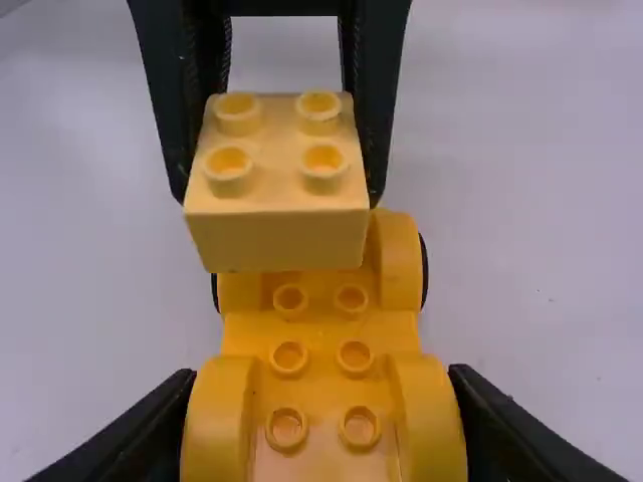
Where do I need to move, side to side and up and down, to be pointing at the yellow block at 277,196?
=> 0.3 inches to the left, then 1.9 inches up
